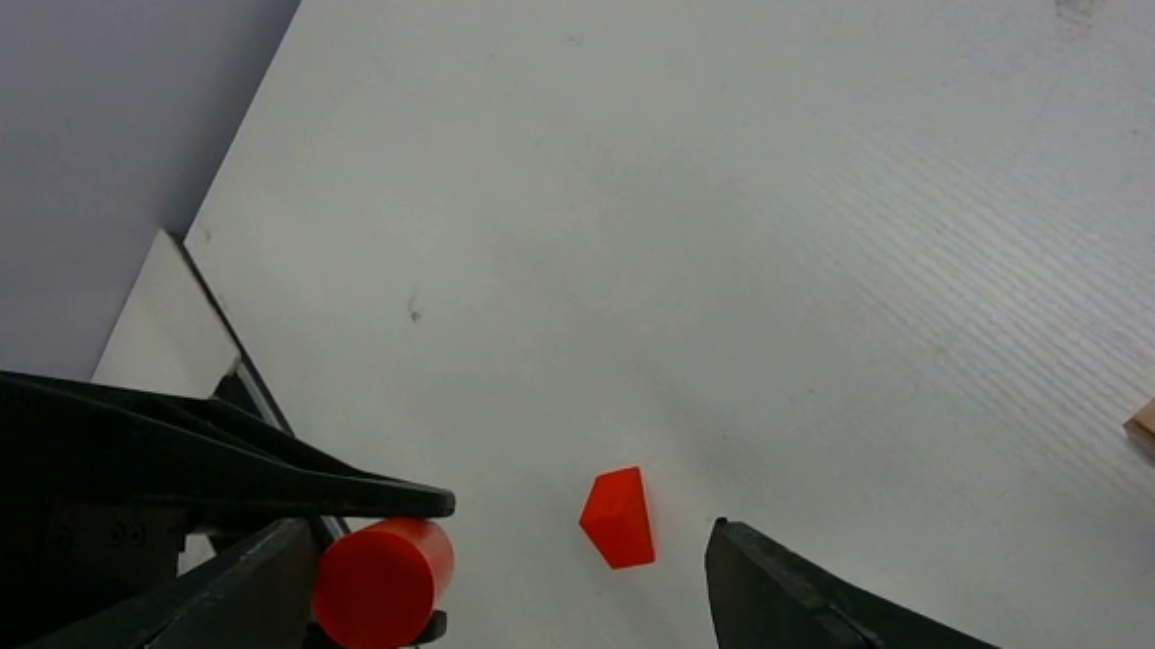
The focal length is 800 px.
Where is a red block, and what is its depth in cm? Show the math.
Position in the image: (616, 518)
Endpoints: (606, 474), (623, 567)
Size in the image = sqrt((623 - 606)^2 + (567 - 474)^2) = 95 px
Physical size ≈ 4.7 cm
Depth = focal length * physical size / size in the image = 800 * 4.7 / 95 = 39.6 cm
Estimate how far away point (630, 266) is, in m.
0.41
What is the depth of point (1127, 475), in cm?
27.4
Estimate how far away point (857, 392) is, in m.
0.33
